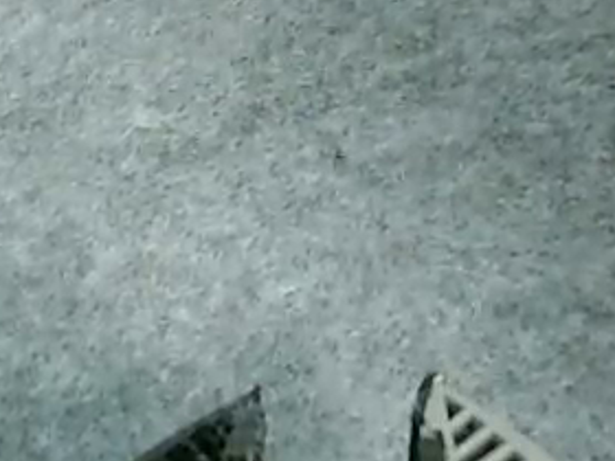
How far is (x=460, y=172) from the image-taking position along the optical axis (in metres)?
0.183

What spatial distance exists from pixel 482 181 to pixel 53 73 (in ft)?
0.322

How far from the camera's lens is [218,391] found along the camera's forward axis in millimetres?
174

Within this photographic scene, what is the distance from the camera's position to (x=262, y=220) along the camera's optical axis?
18.8cm

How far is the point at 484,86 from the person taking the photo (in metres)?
0.190

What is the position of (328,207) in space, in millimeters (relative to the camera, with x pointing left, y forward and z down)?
(-4, 186, -4)

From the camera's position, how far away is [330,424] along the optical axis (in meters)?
0.166

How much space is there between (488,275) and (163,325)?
0.060 meters

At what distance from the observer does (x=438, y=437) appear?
0.112 m

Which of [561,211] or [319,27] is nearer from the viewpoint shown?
[561,211]

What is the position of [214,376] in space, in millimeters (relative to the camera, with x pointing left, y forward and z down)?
(17, 176, 26)

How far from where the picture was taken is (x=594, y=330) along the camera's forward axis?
16.3 centimetres

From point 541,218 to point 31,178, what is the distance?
104 mm

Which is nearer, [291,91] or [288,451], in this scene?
[288,451]

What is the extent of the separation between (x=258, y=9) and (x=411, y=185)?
56 mm

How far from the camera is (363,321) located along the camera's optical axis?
0.173 meters

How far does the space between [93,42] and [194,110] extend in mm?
33

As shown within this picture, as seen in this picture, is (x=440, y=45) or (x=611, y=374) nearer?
(x=611, y=374)

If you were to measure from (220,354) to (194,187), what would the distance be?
36 millimetres

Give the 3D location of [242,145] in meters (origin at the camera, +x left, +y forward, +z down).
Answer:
(0.013, 0.197, -0.017)

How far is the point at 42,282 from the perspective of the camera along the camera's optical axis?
194 millimetres
